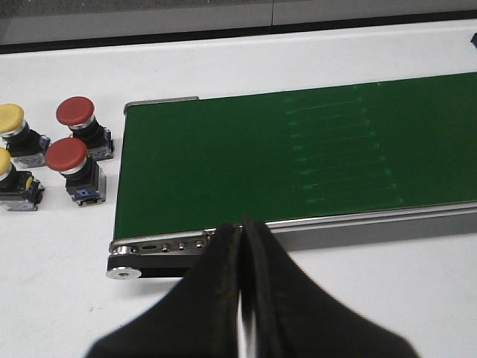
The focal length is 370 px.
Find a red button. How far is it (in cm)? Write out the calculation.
Pixel: (75, 111)
Opposite edges: (56, 114), (94, 107)
Apparent size = √((94 - 56)² + (114 - 107)²) = 39 px
Real size ≈ 3.8 cm
Distance = focal length × real size / apparent size = 370 × 3.8 / 39 = 36.1 cm
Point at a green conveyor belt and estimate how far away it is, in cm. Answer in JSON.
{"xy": [370, 147], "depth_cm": 34.9}
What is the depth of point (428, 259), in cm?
35.9
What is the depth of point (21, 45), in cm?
54.4
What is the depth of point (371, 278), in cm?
35.1
